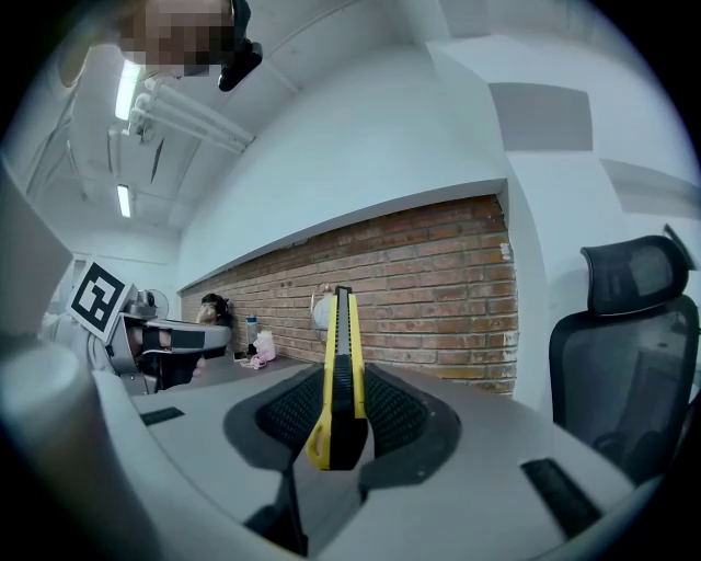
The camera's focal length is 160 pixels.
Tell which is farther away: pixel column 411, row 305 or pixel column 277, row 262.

pixel column 277, row 262

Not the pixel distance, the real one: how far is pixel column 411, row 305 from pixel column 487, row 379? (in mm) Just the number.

408

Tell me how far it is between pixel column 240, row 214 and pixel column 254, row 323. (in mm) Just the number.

869

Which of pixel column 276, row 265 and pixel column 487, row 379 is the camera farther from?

pixel column 276, row 265

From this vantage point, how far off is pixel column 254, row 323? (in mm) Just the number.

1041

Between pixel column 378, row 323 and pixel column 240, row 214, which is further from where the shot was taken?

pixel column 240, row 214

